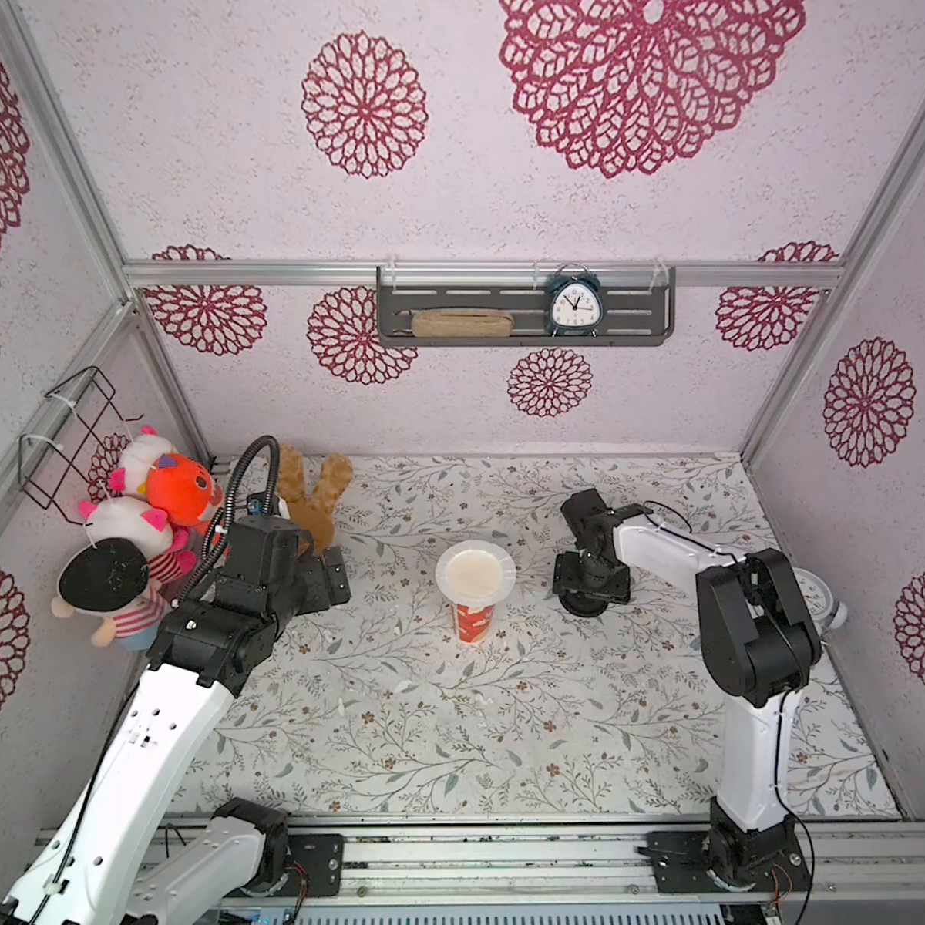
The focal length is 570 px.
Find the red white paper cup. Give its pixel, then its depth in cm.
(473, 625), 89.9 cm
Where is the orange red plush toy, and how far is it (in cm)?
(189, 493), 94.7 cm
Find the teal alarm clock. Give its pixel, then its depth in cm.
(574, 304), 91.4 cm
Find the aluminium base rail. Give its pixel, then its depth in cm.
(847, 860), 77.2 cm
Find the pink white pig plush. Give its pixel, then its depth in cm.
(163, 545), 88.9 cm
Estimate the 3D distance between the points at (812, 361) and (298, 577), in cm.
100.3
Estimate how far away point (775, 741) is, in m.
0.593
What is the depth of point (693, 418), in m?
1.227
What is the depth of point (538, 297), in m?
0.962
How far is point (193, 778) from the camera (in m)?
0.830
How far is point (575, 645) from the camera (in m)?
0.966
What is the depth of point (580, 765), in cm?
84.1
